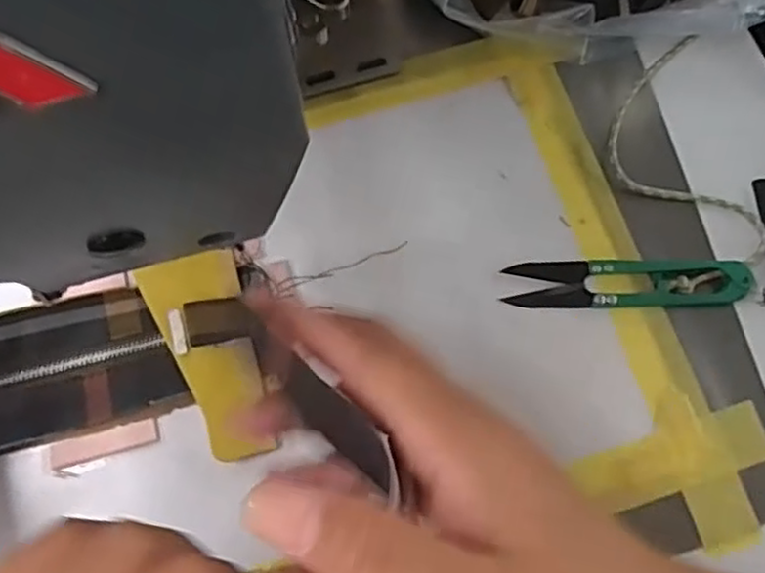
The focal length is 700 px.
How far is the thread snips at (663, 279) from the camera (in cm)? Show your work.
Edge pixels: (501, 272), (752, 272)
True size ≈ 11.1 cm
Size in pixels = 752 − 501 = 251 px
Distance from the camera = focal length × true size ÷ size in pixels = 700 × 11.1 ÷ 251 = 31.0 cm
